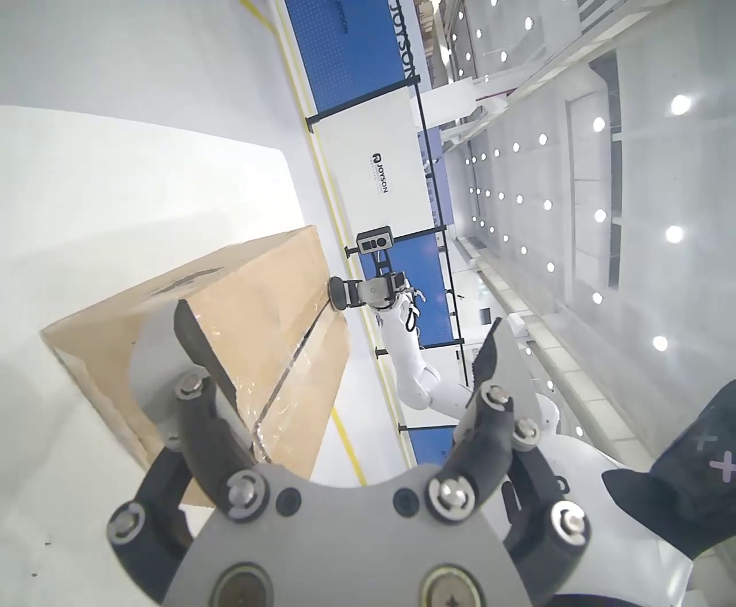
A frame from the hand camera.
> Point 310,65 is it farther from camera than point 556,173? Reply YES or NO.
NO
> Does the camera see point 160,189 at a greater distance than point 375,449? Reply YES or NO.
NO
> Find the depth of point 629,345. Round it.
3.9 m
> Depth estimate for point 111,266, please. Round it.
0.3 m
